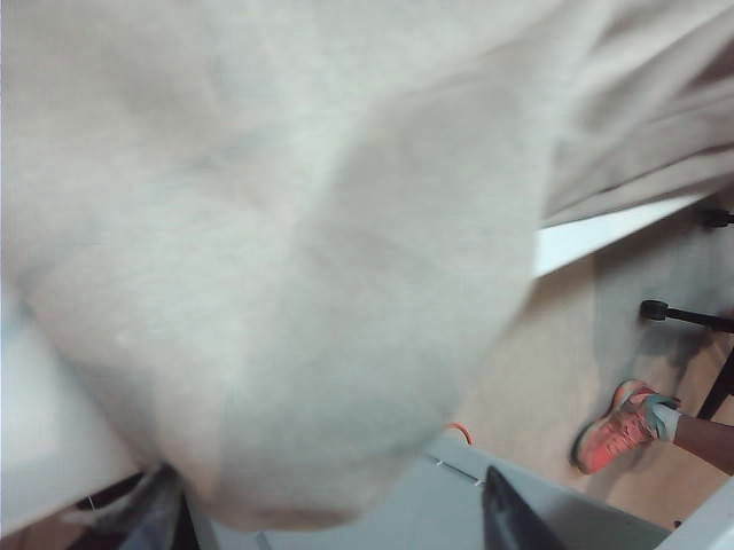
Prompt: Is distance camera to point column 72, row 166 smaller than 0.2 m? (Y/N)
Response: Y

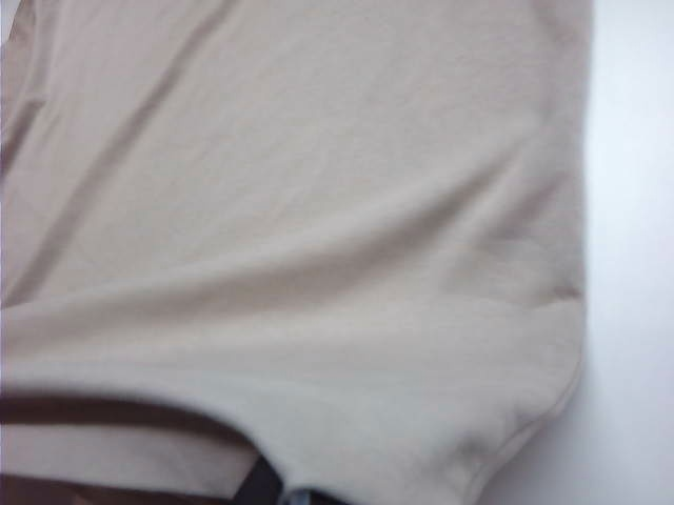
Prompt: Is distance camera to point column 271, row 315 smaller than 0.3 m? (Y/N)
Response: Y

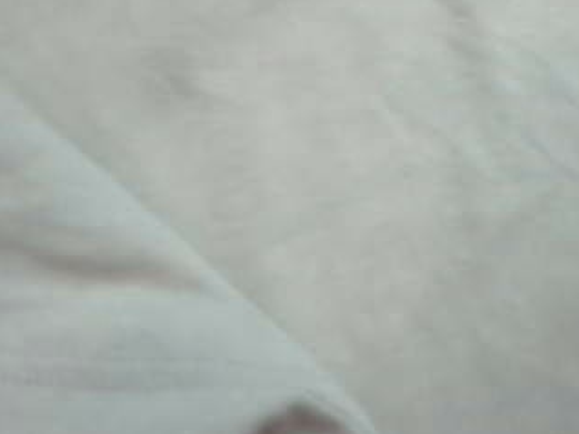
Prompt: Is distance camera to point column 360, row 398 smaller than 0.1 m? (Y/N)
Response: N

